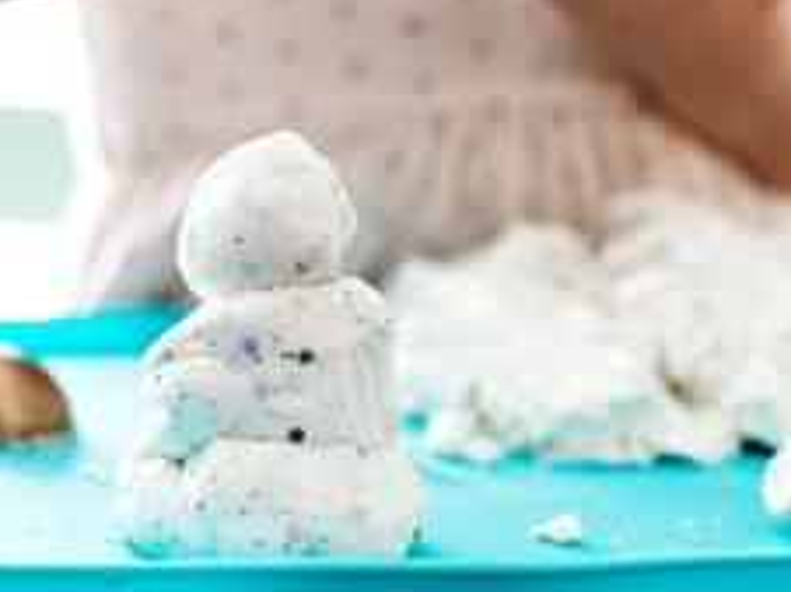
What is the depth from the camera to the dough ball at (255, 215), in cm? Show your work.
Edges: (181, 218), (358, 218)
Real size across the view ≈ 3.9 cm
Apparent size = 358 − 181 = 177 px
Focal length ≈ 3260 px
Distance = focal length × real size ÷ apparent size = 3260 × 3.9 ÷ 177 = 71.8 cm
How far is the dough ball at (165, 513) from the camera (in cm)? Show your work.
Edges: (161, 457), (161, 559)
Real size across the view ≈ 2.2 cm
Apparent size = 559 − 457 = 102 px
Distance = focal length × real size ÷ apparent size = 3260 × 2.2 ÷ 102 = 70.3 cm
